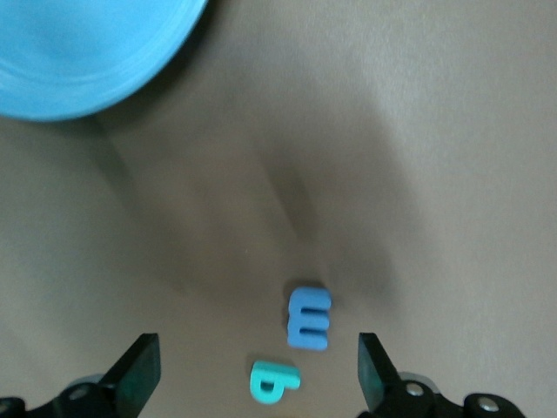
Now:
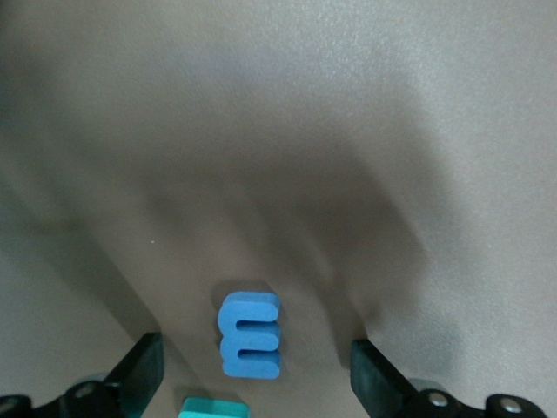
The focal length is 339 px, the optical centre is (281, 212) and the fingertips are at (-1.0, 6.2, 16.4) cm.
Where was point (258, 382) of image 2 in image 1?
[309, 352]
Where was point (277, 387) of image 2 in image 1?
[322, 357]
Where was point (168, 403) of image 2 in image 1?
[241, 365]
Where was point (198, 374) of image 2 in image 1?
[267, 344]
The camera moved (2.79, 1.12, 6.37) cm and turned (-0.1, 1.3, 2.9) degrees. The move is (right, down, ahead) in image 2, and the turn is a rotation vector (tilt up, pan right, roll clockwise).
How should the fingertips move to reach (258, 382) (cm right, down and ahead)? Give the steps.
In image 1: (309, 352)
Lens distortion: small
With the camera's turn undone = (309, 352) rotated by (0.1, -1.3, -2.9) degrees = (308, 350)
Parallax in x = 308 − 258 = 50 px
Pixels from centre = 308 − 281 = 27 px
Depth = (focal length × move right − pixels from centre × move ahead) ÷ parallax = (339 × 2.79 − 27 × 6.37) ÷ 50 = (945.81 − 171.99) ÷ 50 = 773.82 ÷ 50 = 15.5 cm
Right of the camera = (x − centre x) × depth ÷ focal length = (258 − 281) × 15.5 ÷ 339 = -1.1 cm
Down from the camera = (y − centre y) × depth ÷ focal length = (382 − 212) × 15.5 ÷ 339 = 7.8 cm
From the fingertips = (right, down, depth) − fingertips = (-1.1, 7.8, 15.5) − (-1.0, 6.2, 16.4) = (-0.1, 1.6, -0.9) cm
Between the fingers? maybe
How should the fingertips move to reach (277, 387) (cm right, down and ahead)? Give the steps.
In image 1: (322, 357)
Lens distortion: small
With the camera's turn undone = (322, 357) rotated by (0.1, -1.3, -2.9) degrees = (321, 354)
Parallax in x = 321 − 277 = 44 px
Pixels from centre = 321 − 281 = 40 px
Depth = (focal length × move right − pixels from centre × move ahead) ÷ parallax = (339 × 2.79 − 40 × 6.37) ÷ 44 = (945.81 − 254.8) ÷ 44 = 691.01 ÷ 44 = 15.7 cm
Right of the camera = (x − centre x) × depth ÷ focal length = (277 − 281) × 15.7 ÷ 339 = -0.2 cm
Down from the camera = (y − centre y) × depth ÷ focal length = (387 − 212) × 15.7 ÷ 339 = 8.1 cm
From the fingertips = (right, down, depth) − fingertips = (-0.2, 8.1, 15.7) − (-1.0, 6.2, 16.4) = (0.8, 1.9, -0.7) cm
Between the fingers? no
